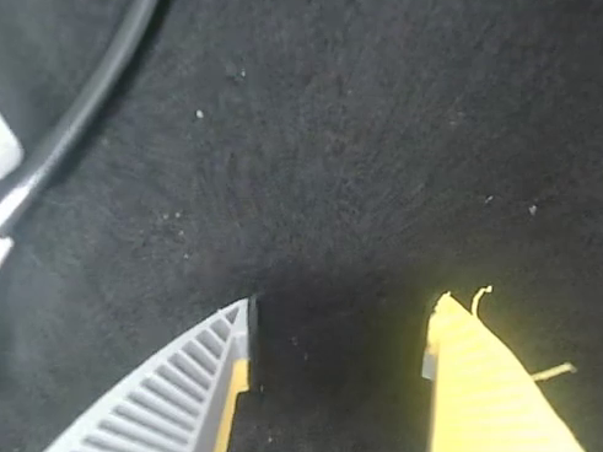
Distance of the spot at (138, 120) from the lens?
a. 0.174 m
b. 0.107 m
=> b
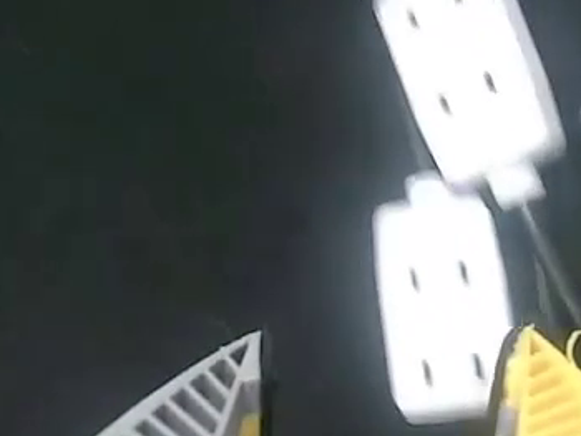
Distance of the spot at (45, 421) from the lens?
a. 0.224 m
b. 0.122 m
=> a
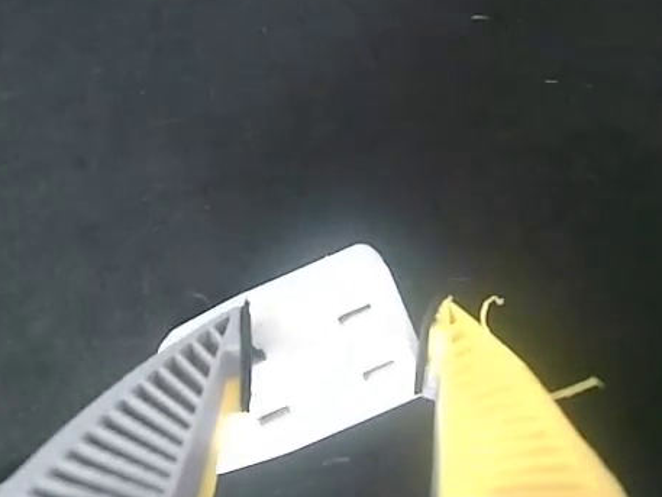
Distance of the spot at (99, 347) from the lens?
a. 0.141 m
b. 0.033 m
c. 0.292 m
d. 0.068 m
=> a
